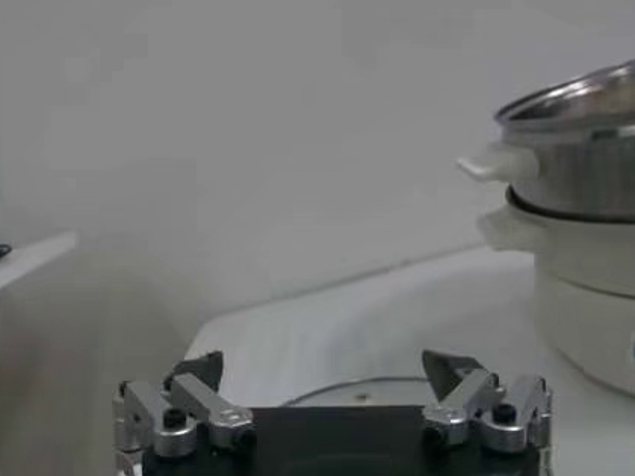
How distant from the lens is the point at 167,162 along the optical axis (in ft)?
2.452

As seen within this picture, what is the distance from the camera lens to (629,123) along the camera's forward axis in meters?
0.296

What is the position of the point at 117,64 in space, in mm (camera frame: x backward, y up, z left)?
(-708, 252, 291)

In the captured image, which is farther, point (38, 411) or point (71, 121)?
point (38, 411)

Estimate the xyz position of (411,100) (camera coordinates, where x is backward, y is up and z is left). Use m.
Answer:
(-0.711, 0.195, -0.133)

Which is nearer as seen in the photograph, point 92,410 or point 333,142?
point 333,142

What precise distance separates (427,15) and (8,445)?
1.040 meters

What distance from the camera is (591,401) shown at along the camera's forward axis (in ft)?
1.275

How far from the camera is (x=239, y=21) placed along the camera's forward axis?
688 mm

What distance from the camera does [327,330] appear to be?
63.7cm

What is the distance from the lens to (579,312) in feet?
1.270

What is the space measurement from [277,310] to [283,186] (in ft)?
0.612

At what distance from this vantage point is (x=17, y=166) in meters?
0.756

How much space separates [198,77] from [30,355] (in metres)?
0.572

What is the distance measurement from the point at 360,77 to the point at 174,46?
0.268 meters

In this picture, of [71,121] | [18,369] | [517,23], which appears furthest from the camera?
[18,369]

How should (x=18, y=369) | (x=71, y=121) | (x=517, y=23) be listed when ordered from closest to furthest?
(x=517, y=23)
(x=71, y=121)
(x=18, y=369)

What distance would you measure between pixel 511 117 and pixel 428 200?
0.303 meters

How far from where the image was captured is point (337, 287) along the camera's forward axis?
766mm

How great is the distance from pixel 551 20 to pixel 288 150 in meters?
0.396

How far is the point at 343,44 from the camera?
2.272ft

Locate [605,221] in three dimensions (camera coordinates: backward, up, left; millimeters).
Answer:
(-333, 11, -189)
